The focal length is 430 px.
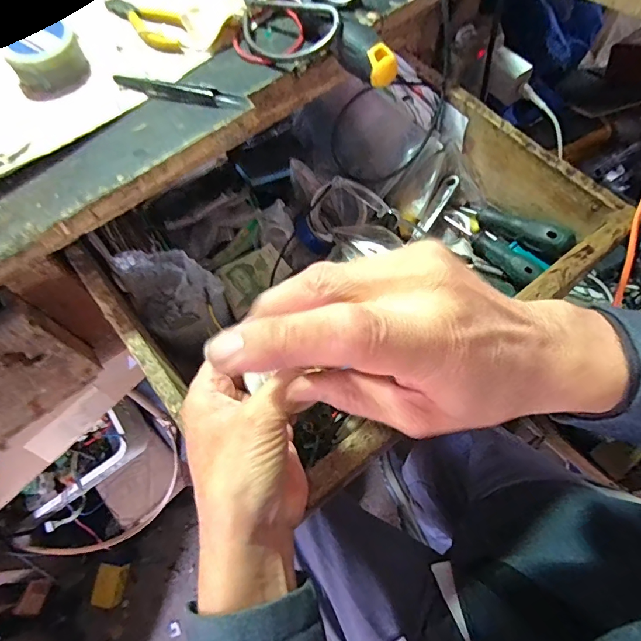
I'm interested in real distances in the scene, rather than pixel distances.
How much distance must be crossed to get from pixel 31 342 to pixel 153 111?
0.705ft

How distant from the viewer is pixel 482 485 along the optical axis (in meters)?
0.493

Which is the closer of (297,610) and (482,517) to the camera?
(297,610)

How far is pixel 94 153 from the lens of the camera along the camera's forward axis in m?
0.300

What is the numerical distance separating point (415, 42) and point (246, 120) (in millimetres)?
240

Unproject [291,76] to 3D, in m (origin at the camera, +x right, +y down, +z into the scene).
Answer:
(-0.023, -0.188, 0.337)

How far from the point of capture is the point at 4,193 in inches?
11.42

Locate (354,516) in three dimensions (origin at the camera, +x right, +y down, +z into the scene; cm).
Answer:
(3.9, 22.4, 48.1)

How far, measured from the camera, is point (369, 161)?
45.8cm

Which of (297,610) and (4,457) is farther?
(4,457)

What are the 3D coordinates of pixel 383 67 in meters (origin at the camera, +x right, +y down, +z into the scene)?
(0.044, -0.179, 0.310)

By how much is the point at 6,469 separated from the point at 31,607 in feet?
1.346

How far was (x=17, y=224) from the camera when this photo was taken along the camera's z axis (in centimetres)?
27.6

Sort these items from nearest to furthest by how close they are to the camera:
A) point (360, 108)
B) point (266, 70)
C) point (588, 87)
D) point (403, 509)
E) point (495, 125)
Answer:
point (266, 70) → point (495, 125) → point (360, 108) → point (588, 87) → point (403, 509)

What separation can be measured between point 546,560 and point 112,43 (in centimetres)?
59.3

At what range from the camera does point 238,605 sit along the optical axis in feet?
0.695

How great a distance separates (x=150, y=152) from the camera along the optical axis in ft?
0.982

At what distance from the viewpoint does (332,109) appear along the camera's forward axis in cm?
46.9

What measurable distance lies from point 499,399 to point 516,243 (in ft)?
0.948

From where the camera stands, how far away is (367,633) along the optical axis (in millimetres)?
408

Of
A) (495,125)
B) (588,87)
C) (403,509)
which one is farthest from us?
(403,509)

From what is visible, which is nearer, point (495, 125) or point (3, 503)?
point (495, 125)
